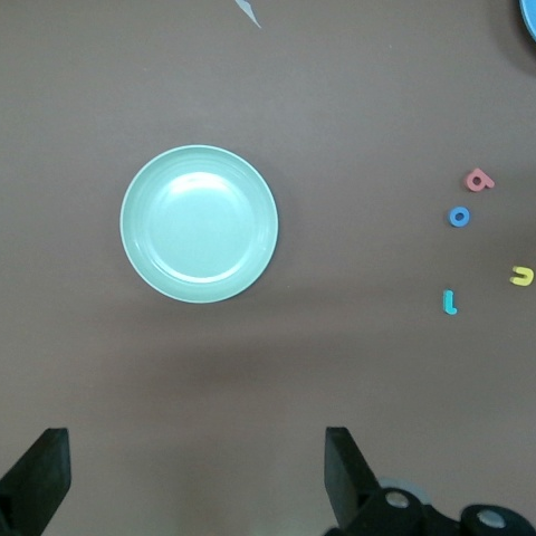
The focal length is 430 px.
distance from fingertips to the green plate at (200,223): 41.7 centimeters
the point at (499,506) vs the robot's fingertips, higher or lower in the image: lower
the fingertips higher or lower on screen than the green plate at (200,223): lower
